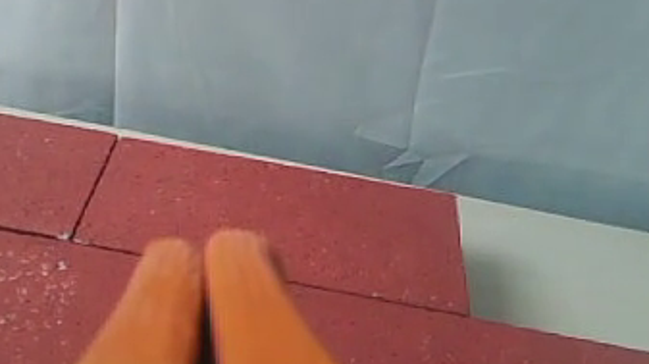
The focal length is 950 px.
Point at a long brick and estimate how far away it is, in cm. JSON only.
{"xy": [359, 235], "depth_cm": 60.1}
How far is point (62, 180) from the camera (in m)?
0.619
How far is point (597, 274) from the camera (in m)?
0.668
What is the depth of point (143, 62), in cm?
77.1
